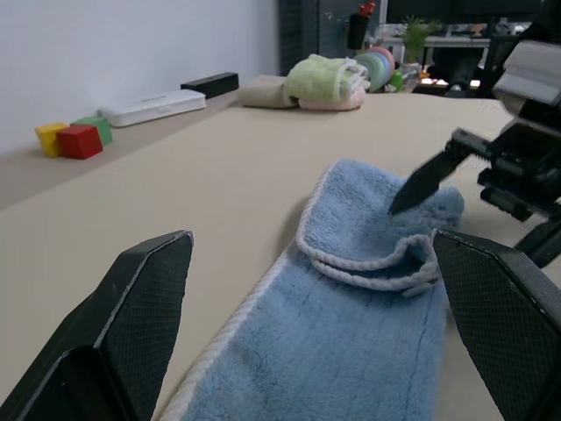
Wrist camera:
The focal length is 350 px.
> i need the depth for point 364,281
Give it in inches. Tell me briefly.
The z-distance from the camera to point 364,281 is 8.9 in.
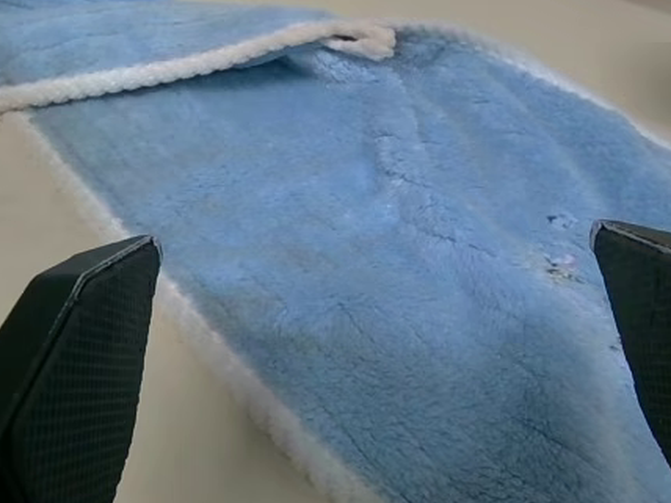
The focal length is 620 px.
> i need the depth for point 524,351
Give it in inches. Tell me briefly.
The z-distance from the camera to point 524,351 is 6.2 in.
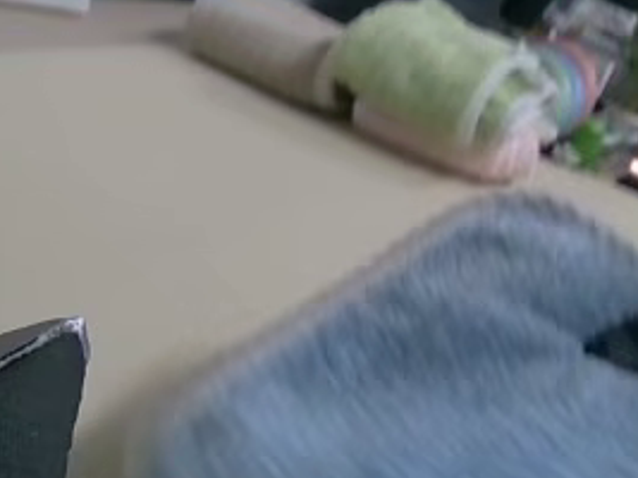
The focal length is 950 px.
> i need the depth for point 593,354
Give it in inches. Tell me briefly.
The z-distance from the camera to point 593,354 is 10.2 in.
